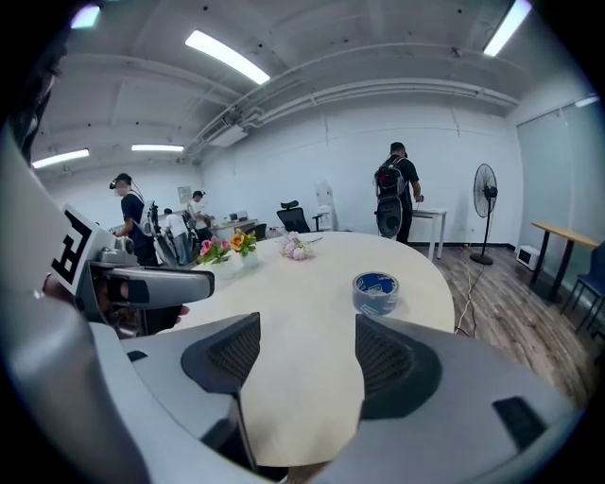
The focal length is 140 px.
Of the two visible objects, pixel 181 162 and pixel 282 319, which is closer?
pixel 282 319

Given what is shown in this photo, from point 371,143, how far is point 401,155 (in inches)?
40.85

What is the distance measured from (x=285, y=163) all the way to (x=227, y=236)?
281.7cm

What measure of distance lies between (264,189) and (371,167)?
2.424m

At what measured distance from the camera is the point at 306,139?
256.0 cm

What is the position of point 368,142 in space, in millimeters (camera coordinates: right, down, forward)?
(1140, -1885, 2142)

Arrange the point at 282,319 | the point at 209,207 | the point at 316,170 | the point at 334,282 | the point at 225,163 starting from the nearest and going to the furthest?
1. the point at 282,319
2. the point at 334,282
3. the point at 316,170
4. the point at 225,163
5. the point at 209,207

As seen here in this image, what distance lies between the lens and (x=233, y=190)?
3.701 metres

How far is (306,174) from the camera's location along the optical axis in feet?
9.140

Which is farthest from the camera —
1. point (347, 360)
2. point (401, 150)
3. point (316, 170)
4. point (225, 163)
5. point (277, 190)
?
point (225, 163)

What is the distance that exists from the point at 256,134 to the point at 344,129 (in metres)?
2.161

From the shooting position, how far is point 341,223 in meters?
2.794

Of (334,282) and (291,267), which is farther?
(291,267)

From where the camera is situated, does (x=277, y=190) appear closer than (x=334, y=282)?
No

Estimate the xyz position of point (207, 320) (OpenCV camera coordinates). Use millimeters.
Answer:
(-229, 176, 275)

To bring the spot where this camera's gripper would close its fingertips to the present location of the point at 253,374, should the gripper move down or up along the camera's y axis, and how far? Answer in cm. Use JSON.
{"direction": "down", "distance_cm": 13.6}

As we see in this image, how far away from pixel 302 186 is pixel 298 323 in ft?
9.849

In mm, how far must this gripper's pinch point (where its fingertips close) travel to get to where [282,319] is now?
194

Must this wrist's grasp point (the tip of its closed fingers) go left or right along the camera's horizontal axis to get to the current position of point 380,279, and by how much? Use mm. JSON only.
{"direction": "right", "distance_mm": 174}

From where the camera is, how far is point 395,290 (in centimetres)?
23.1

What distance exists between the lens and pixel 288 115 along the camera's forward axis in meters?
2.517

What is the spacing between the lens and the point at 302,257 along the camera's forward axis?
1.802 feet

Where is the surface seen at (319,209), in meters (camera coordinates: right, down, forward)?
(0.263, -0.702, 2.685)

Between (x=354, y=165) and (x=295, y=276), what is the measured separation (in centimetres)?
267.3

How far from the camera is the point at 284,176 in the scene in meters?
2.998

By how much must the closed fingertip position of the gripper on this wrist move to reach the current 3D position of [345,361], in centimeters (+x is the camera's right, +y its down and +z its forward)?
(6.4, 11.3, 6.2)

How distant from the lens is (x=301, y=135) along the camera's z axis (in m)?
2.576
